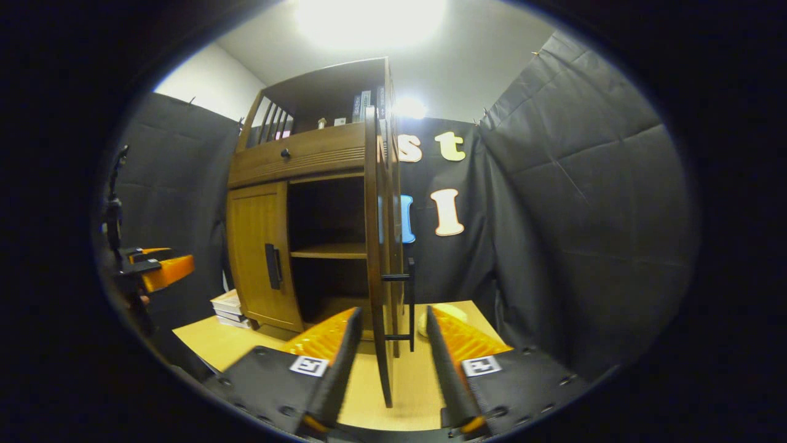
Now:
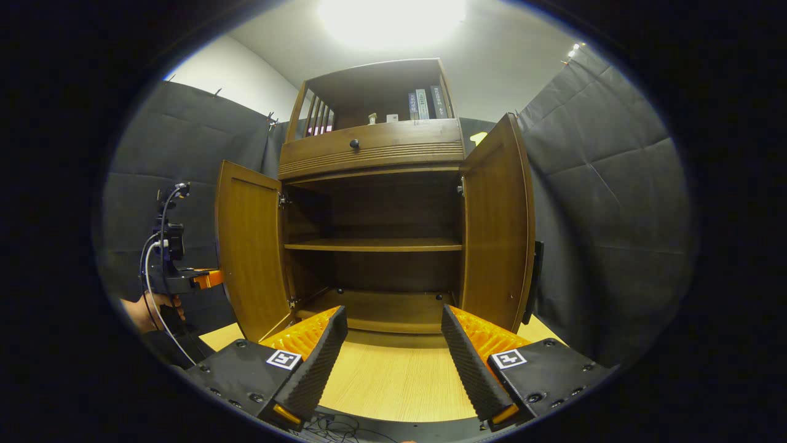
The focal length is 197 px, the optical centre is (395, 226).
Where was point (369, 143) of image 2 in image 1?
[301, 151]
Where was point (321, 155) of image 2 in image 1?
[260, 165]
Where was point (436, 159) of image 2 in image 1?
[357, 164]
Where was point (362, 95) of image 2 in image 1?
[318, 99]
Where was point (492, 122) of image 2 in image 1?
[460, 121]
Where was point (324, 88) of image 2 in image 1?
[280, 95]
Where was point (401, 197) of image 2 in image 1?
[347, 201]
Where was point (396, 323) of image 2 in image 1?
hidden
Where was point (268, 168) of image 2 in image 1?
hidden
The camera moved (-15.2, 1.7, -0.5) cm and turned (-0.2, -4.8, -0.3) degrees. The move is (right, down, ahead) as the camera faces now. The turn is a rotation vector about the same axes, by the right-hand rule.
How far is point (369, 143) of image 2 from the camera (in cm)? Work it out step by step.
Match in image 1: (301, 151)
Lens distortion: too large to triangulate
Depth ~ 48.2 cm
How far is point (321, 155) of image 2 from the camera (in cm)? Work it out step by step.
Match in image 1: (260, 165)
Lens distortion: too large to triangulate
Depth ~ 50.2 cm
